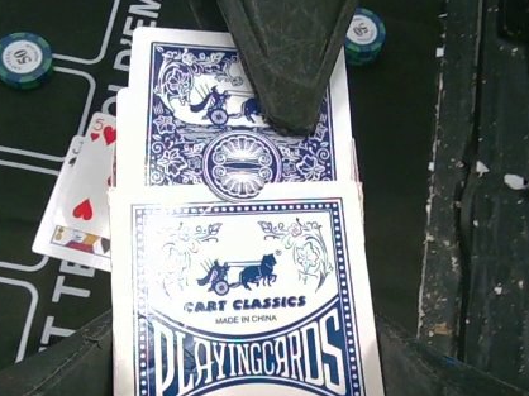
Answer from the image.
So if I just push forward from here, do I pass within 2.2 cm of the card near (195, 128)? no
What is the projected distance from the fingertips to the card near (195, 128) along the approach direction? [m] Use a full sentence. The axial distance from the jaws to the card near (195, 128) is 0.033 m.
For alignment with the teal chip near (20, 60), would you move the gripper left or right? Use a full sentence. Relative to my fingers, the teal chip near (20, 60) is on my left.
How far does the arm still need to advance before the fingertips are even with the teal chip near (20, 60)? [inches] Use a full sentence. Along the tool axis, the teal chip near (20, 60) sits beyond the tool tip by 9.6 in.
